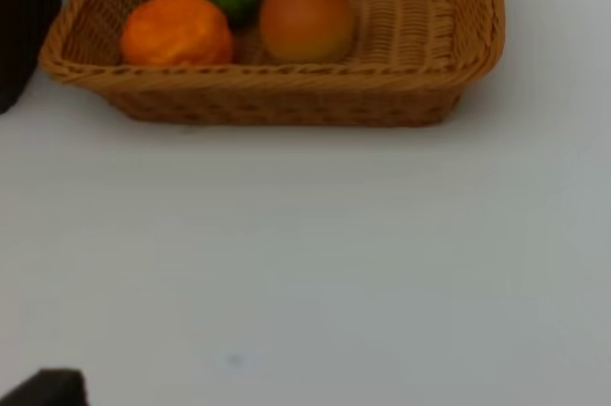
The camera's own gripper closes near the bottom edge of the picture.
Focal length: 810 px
| forward end effector travel left to the tan basket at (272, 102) | 16 in |
| required lateral move for the tan basket | Left |
